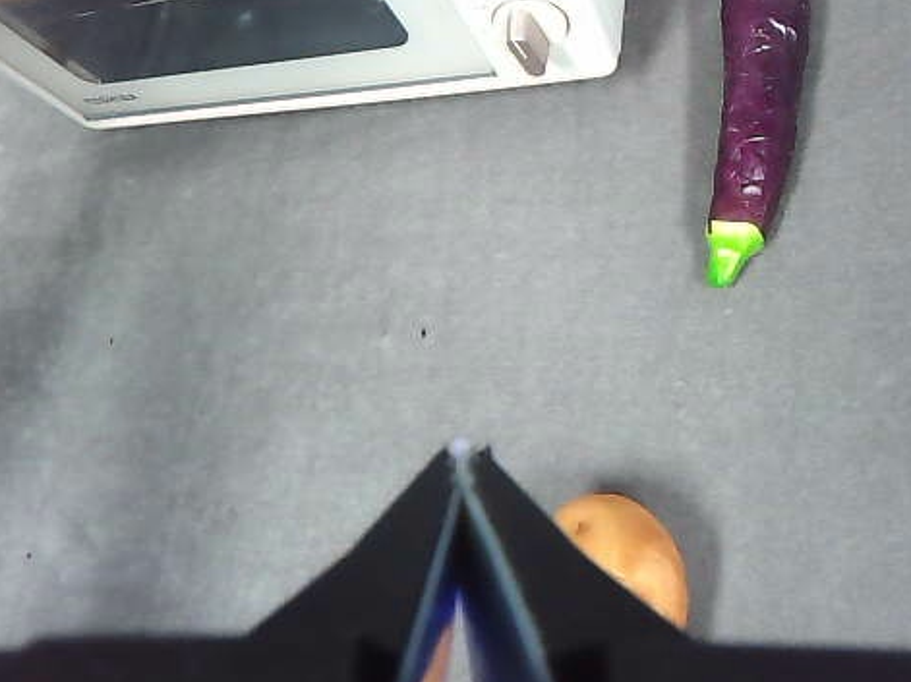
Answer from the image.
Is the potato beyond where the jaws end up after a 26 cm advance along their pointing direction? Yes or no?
no
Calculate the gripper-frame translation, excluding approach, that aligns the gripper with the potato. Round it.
right: 6 cm and down: 15 cm
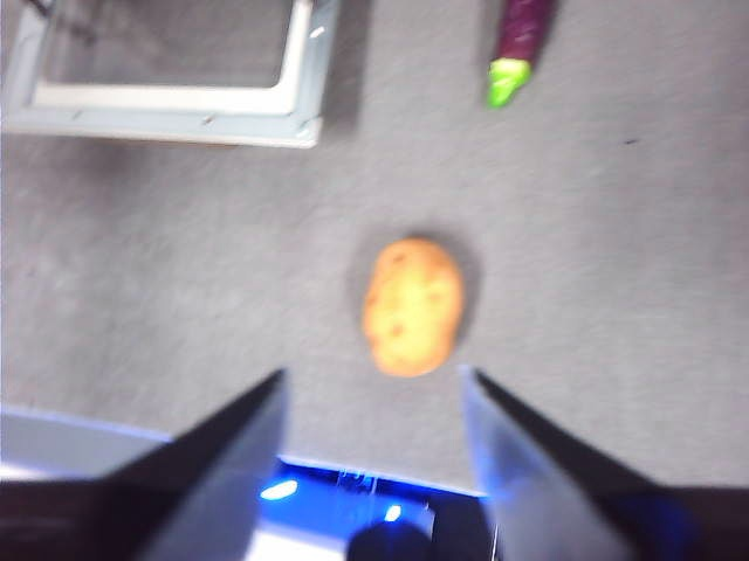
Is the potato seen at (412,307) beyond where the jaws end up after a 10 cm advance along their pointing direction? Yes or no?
yes
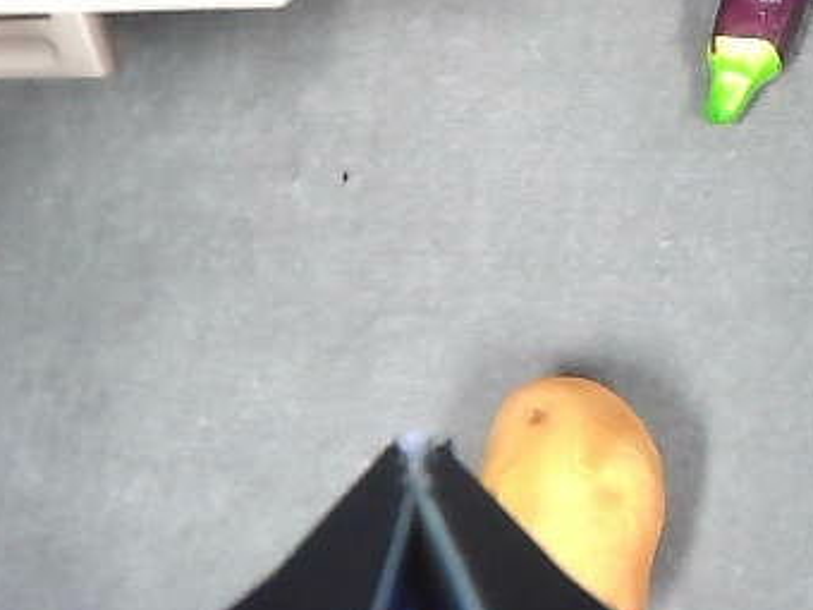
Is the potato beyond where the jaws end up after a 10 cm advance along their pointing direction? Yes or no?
yes
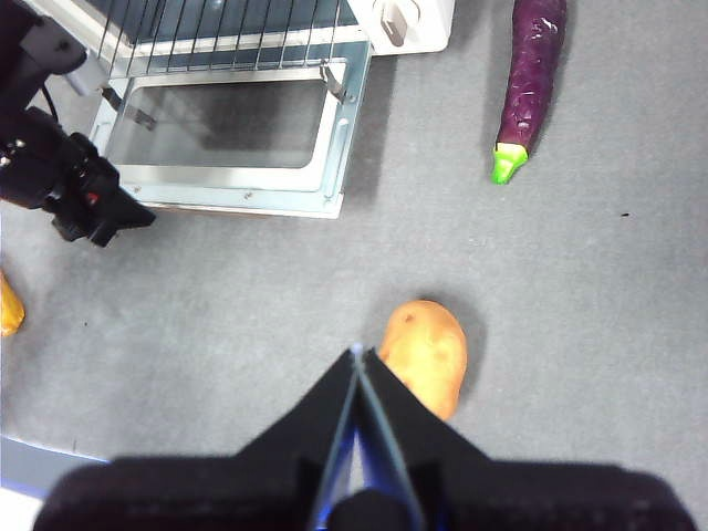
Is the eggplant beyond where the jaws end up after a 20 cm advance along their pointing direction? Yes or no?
yes
